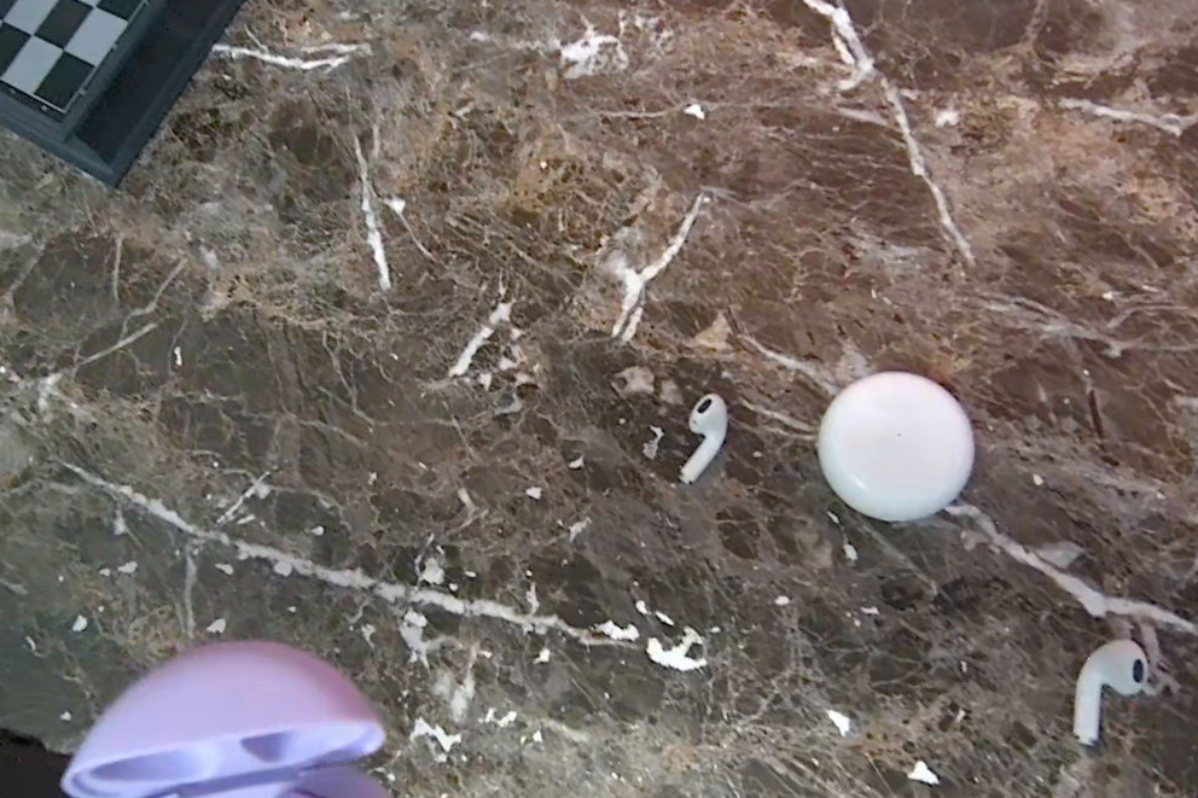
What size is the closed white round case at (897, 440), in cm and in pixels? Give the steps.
Actual size ≈ 5.0 cm
Edges: (878, 519), (914, 374)
Size in the image = √((914 - 878)² + (519 - 374)²) = 149 px
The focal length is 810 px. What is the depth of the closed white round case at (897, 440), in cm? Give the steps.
Distance = focal length · actual size / size in the image = 810 · 5.0 / 149 = 27.2 cm
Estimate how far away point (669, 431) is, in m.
0.322
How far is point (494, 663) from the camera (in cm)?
31.2
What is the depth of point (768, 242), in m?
0.335
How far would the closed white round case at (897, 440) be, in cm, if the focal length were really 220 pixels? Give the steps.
Distance = focal length · actual size / size in the image = 220 · 5.0 / 149 = 7.4 cm
